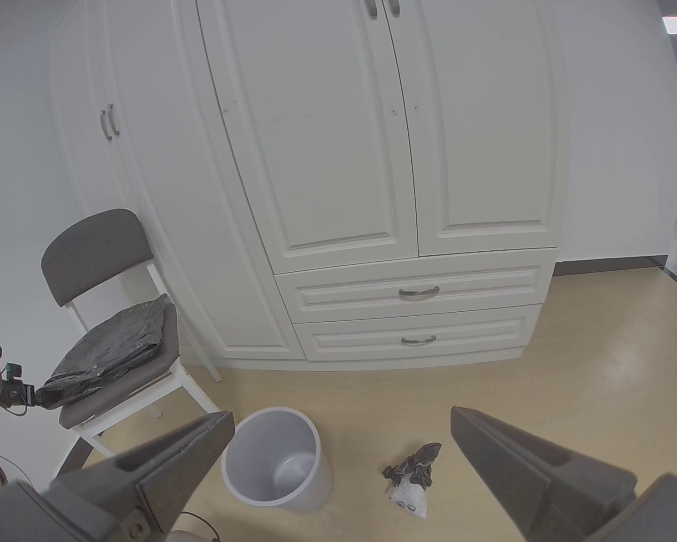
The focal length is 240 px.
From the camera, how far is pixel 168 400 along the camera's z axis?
32.78 inches

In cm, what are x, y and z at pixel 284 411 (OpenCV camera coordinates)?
(-12.9, 32.6, 48.7)

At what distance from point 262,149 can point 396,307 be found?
0.540 metres

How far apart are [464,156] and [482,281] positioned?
0.327 metres

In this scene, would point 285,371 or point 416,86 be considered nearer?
point 416,86

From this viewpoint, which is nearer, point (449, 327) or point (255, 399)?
point (449, 327)

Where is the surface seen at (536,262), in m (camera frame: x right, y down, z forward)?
(0.537, -0.036, 0.529)

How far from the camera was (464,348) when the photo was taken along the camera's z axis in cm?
70.4

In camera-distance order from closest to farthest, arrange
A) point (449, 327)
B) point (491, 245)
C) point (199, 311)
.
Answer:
point (491, 245)
point (449, 327)
point (199, 311)

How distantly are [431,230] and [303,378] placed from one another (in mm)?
704

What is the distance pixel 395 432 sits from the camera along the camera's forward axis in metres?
0.595

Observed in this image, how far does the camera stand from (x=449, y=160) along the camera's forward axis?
466 millimetres

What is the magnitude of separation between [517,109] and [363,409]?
91.5 cm

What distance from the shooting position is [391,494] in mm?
414

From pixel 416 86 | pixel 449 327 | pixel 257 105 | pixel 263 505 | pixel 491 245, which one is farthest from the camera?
pixel 449 327

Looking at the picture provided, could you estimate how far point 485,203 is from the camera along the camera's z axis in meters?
0.493

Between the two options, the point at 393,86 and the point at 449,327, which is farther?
the point at 449,327

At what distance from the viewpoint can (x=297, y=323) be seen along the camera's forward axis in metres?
0.748

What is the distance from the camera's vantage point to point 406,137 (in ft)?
1.504

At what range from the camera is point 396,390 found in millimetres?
732

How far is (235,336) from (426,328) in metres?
0.686

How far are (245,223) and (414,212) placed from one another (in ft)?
1.398

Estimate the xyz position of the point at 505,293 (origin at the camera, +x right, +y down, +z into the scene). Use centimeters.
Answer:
(47.8, 5.5, 58.6)
